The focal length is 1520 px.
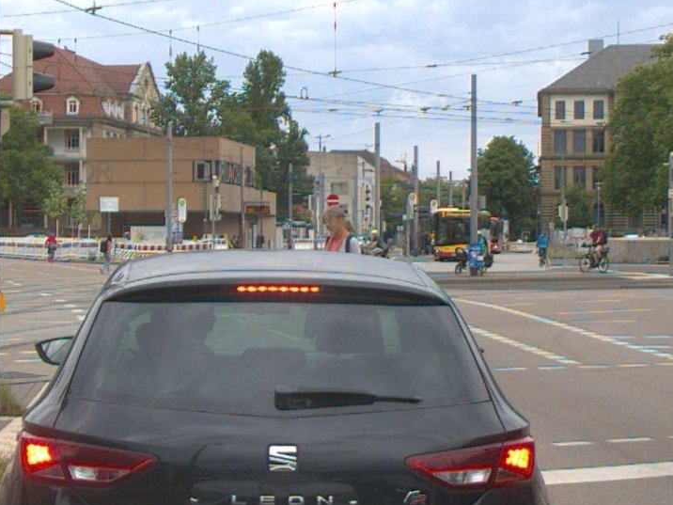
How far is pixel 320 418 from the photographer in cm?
420

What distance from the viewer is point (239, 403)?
4.31 m

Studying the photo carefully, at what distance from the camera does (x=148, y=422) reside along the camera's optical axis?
419 centimetres

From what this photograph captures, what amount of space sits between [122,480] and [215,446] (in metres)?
0.30

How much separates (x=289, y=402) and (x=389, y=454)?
31cm

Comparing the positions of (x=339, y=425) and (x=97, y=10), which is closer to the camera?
(x=339, y=425)

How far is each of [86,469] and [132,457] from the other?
0.43ft

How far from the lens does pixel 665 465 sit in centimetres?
1078

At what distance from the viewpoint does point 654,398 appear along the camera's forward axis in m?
15.8

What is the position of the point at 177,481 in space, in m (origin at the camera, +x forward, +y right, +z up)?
(4.12, -0.43, -0.59)

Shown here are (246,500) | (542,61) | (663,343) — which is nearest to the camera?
(246,500)

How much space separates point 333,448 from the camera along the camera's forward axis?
4206 mm

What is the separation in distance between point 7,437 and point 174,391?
25.2 feet

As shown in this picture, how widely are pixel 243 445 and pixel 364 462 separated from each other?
0.33m

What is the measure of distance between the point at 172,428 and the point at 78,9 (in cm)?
2392

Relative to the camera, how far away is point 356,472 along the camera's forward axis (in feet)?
13.7

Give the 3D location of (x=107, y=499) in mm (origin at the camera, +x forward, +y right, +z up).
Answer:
(4218, -638, -657)

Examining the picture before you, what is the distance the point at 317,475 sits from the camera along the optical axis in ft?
13.7

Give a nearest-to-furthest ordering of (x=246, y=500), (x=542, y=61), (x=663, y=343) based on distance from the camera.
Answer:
(x=246, y=500) < (x=663, y=343) < (x=542, y=61)

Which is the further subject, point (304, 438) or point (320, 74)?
point (320, 74)

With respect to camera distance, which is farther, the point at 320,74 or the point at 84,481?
the point at 320,74

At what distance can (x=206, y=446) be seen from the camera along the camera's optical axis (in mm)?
4228

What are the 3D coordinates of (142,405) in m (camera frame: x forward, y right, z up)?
(4.35, -0.56, -0.42)
